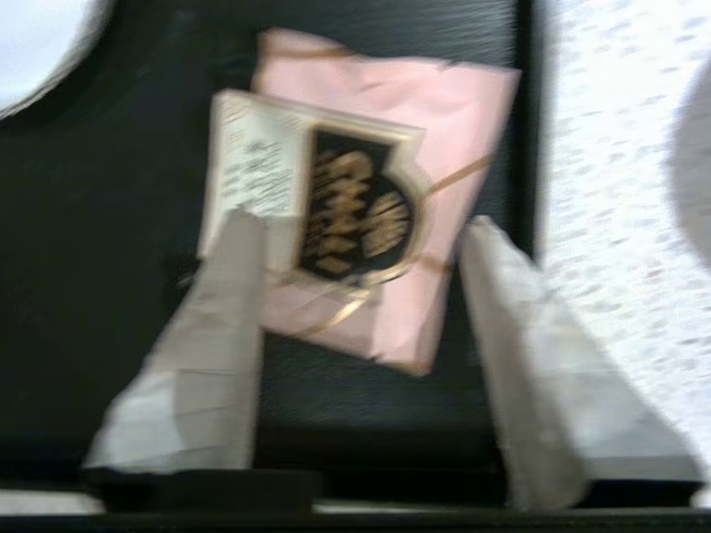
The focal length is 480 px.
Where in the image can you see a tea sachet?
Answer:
(367, 215)
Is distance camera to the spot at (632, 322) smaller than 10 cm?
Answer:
No.
